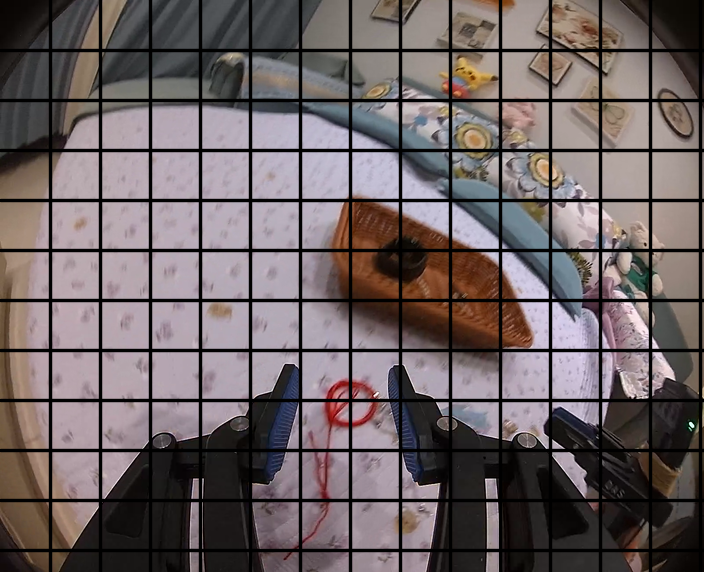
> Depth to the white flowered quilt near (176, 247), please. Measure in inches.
Looks like 9.3 inches.
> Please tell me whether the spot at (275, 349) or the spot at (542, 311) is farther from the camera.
I'd go with the spot at (542, 311).
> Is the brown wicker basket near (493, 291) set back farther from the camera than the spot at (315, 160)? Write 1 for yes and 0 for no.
0
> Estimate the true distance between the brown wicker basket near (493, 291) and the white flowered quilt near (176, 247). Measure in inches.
I'd say 17.6 inches.
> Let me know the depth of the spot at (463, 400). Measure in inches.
10.4 inches or so.
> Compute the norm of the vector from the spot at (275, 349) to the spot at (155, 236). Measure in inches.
Roughly 7.2 inches.
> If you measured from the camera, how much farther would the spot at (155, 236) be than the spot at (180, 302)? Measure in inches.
1.3 inches.
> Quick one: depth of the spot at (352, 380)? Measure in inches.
Roughly 8.7 inches.
